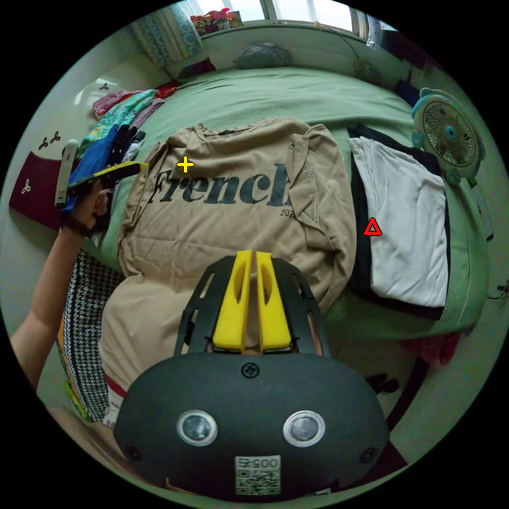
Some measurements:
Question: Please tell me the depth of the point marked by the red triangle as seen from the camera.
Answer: 8.4in

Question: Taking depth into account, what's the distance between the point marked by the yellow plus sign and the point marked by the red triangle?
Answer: 18.5in

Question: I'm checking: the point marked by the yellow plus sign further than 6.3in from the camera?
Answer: yes

